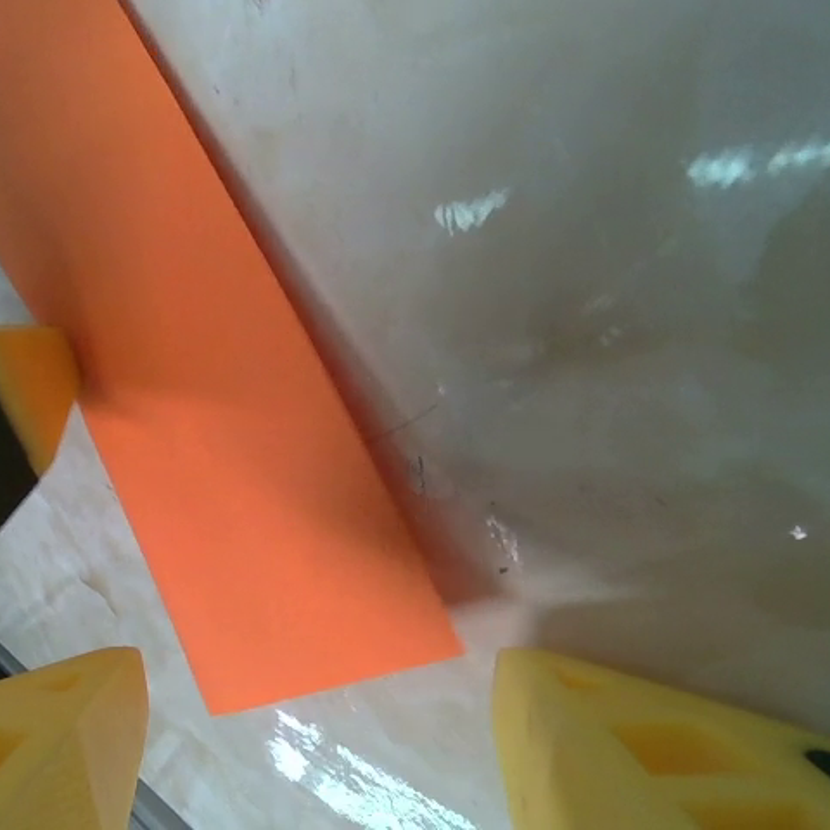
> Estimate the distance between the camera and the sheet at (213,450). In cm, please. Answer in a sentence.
The sheet at (213,450) has a depth from the camera of 13.6 centimeters.
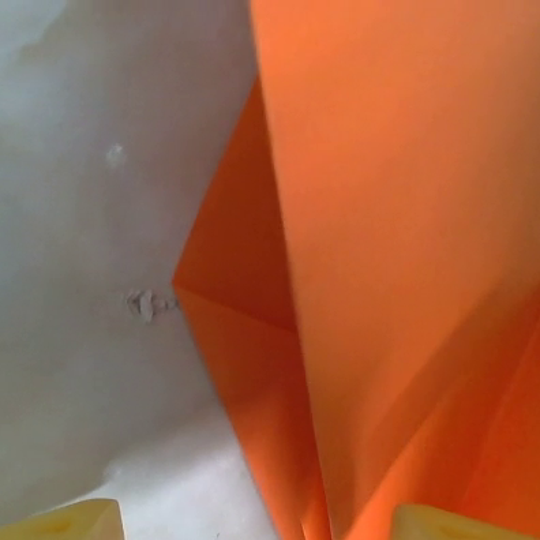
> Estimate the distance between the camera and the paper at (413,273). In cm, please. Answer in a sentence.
The paper at (413,273) has a depth from the camera of 11.7 centimeters.
